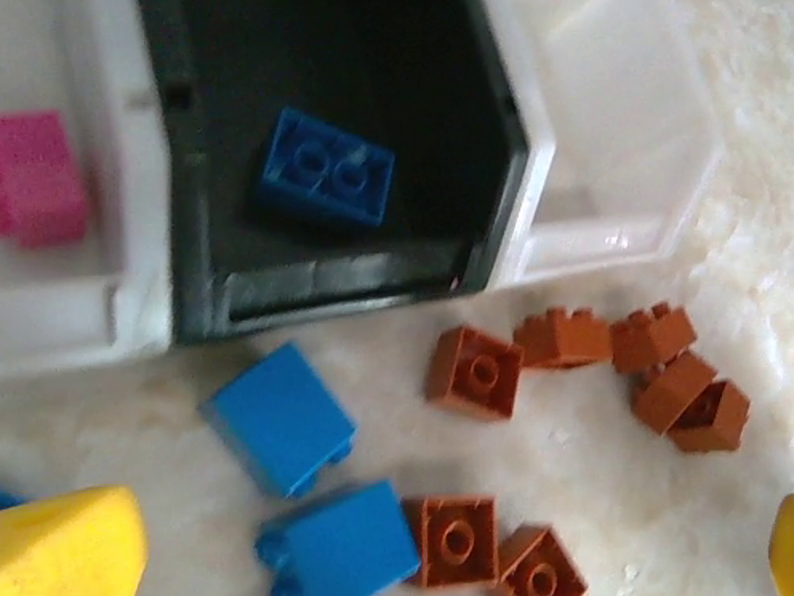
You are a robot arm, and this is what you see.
**Of the two upright gridlines in a rule-of-thirds overlay, which one, right or left, is closer to the white tray seen at [87, 2]?**
Left.

**If I poke the white tray seen at [87, 2] on its left side, will it slide toward the centre of the photo?**
Yes.

**For someone standing in front of the camera and facing it, is the pink brick seen at [28, 177] to their left or right?**
Right.

**To keep a napkin apart from the pink brick seen at [28, 177], which side of the photo, right or left, should it be placed on?**
Right.

